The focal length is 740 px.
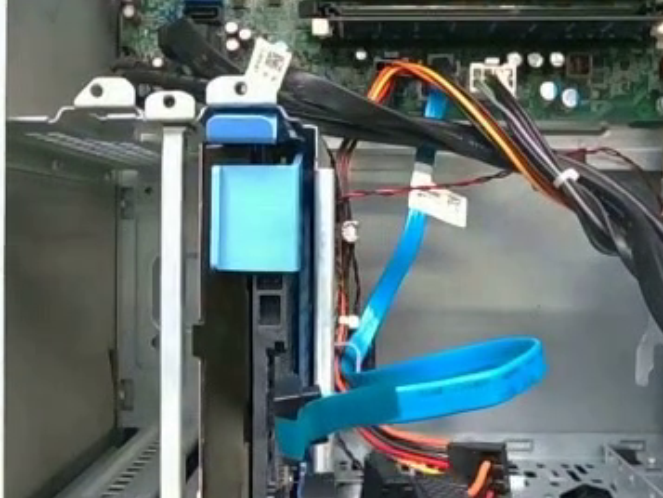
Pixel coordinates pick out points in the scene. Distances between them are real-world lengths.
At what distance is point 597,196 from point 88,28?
0.648 feet

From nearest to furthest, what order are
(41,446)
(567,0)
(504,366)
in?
(504,366), (41,446), (567,0)

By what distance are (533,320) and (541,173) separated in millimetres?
98

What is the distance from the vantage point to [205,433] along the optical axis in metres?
0.188

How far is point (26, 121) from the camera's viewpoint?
0.601 feet

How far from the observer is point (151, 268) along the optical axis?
34.0 cm

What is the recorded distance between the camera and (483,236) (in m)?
0.337

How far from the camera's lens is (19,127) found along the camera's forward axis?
188mm

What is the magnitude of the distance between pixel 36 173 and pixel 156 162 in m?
0.084

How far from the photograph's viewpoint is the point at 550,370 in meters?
0.338

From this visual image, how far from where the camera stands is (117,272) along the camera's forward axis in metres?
0.339

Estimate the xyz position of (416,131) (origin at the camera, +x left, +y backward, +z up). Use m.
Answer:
(-0.031, -0.264, 0.042)

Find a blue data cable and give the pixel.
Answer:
(437, 380)

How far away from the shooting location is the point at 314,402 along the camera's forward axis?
0.146 m

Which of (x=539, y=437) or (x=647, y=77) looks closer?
(x=647, y=77)

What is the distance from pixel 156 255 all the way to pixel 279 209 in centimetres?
17.3

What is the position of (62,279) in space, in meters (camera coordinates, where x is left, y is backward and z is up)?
(0.098, -0.269, -0.011)

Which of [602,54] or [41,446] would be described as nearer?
[41,446]

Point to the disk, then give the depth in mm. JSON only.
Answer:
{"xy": [275, 348], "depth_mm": 188}
